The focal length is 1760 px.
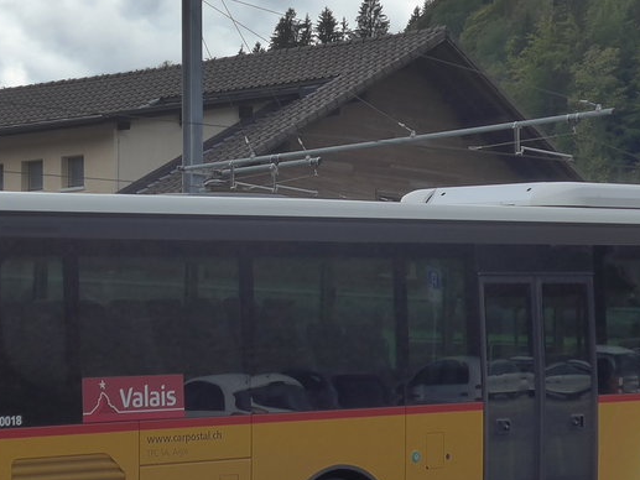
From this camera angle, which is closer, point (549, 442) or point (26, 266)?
point (26, 266)

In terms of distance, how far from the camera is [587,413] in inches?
550

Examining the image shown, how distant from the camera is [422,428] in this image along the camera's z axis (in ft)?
42.0

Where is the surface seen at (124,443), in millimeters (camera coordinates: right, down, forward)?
(-1226, 1276, 11086)

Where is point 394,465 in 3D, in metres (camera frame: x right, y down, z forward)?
(0.53, 1.61, 12.62)

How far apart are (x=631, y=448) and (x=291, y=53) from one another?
3312cm

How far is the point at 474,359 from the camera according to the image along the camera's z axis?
43.4ft

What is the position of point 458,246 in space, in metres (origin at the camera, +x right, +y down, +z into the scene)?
(1.04, 0.05, 13.27)

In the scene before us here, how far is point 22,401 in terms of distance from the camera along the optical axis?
10.7 meters

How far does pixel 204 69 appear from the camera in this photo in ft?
159

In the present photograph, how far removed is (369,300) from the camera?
41.4 feet

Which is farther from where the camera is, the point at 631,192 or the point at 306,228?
the point at 631,192

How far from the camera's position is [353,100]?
4023 cm

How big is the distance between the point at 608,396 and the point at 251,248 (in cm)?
371

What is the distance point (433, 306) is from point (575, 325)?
153 cm

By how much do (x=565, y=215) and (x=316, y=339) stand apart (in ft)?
9.49

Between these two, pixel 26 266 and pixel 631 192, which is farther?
pixel 631 192

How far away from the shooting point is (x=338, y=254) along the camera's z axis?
12.5 meters

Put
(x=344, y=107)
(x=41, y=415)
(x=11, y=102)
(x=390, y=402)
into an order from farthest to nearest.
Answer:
(x=11, y=102), (x=344, y=107), (x=390, y=402), (x=41, y=415)

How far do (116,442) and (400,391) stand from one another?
2504mm

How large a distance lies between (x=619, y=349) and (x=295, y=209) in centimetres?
347

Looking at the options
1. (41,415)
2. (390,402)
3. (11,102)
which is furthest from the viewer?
(11,102)

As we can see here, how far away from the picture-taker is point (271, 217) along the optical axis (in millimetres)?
12123
